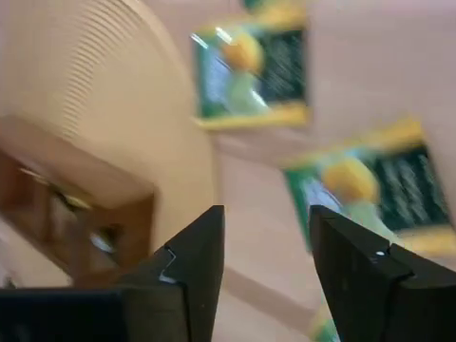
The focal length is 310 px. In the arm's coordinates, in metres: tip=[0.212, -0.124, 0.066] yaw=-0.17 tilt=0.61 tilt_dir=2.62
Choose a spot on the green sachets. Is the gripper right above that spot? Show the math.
Green sachets: pixel (373, 190)
Going straight down, the gripper lands at: (337, 187)
Error right in the picture ≈ 0.019 m
Error up in the picture ≈ 0.000 m
Picture right, in the arm's axes = (cos(yaw), sin(yaw)) = (cos(-0.17), sin(-0.17)) = (0.986, -0.169)
Picture up, in the arm's axes = (-sin(yaw), cos(yaw)) = (0.169, 0.986)
Move = error right * picture right + error up * picture up = 0.019 * (0.986, -0.169) + 0.000 * (0.169, 0.986) = (0.019, -0.003) m
Goal = tip + move = (0.212, -0.124) + (0.019, -0.003) = (0.231, -0.127) m
Distance to move = sqrt(0.019^2 + (-0.003)^2) = 0.019 m
Lined up (within 0.02 m)? 0.019 < 0.02, so yes
